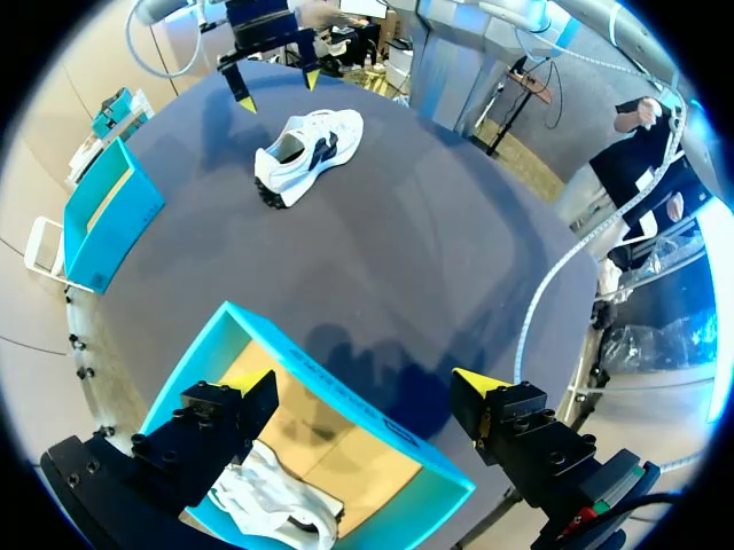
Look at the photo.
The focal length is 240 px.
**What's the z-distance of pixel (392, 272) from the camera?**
I'd say 41.1 centimeters.

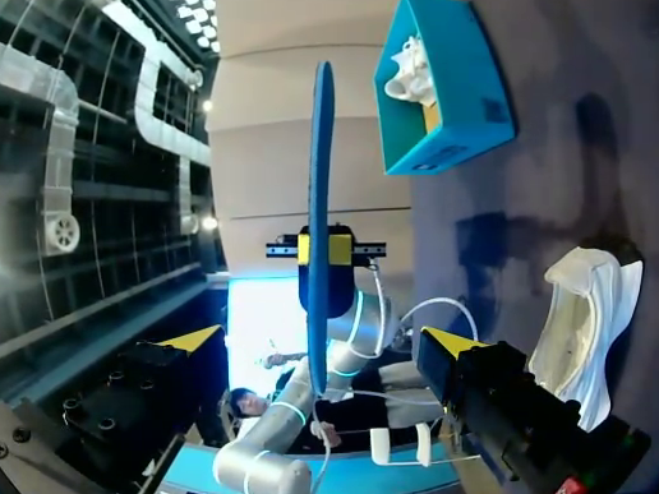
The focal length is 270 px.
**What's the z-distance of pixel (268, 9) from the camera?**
I'd say 147.6 centimeters.

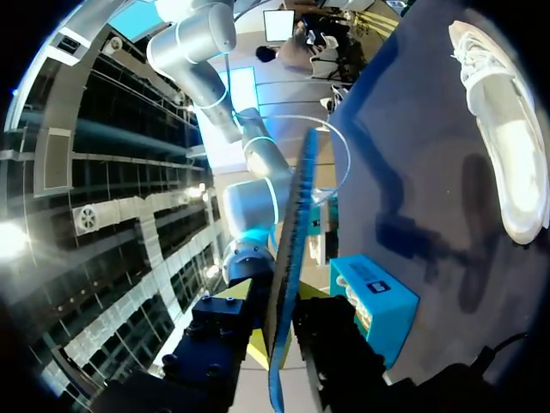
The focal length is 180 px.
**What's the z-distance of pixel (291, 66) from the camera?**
I'd say 147.0 centimeters.

